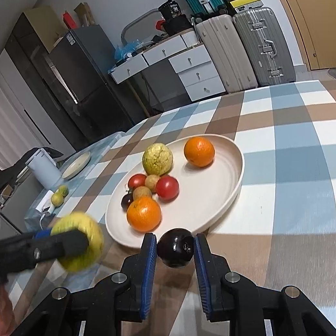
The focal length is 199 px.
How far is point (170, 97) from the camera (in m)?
2.508
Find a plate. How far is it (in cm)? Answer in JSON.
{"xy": [216, 191], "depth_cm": 23.9}
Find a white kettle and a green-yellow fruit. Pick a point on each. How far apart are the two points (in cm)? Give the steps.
White kettle: pixel (43, 170), depth ≈ 103.3 cm
Green-yellow fruit: pixel (157, 159), depth ≈ 29.6 cm
Difference in the image plane ≈ 78.4 cm
Depth difference = 103.3 − 29.6 = 73.7 cm
Straight-line distance = √(difference in the image plane² + depth difference²) = √(78.4² + 73.7²) = 107.6 cm
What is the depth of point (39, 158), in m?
1.005
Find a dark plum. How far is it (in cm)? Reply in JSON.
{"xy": [175, 252], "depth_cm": 12.1}
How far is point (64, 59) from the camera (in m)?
1.863
